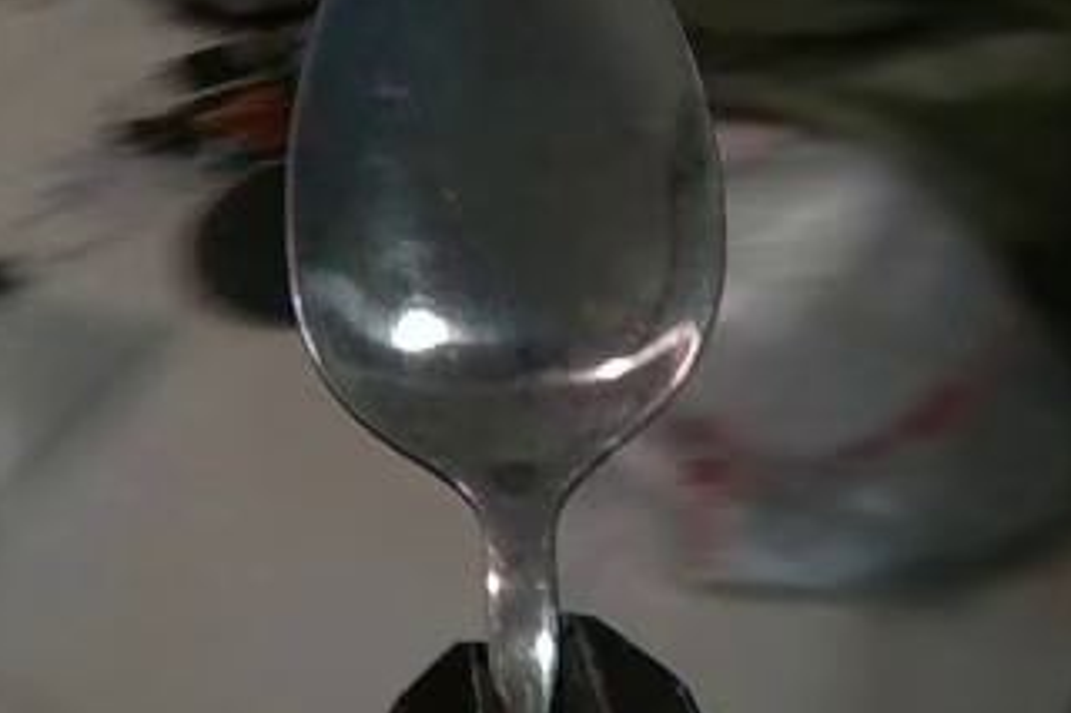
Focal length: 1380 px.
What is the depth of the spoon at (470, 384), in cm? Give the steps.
Physical span: about 3.2 cm
Opposite edges: (329, 384), (681, 384)
Apparent span = 681 - 329 = 352 px
Depth = focal length * physical span / apparent span = 1380 * 3.2 / 352 = 12.5 cm
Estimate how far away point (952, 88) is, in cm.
104.5
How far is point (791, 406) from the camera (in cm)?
102.6
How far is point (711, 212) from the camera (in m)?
0.127
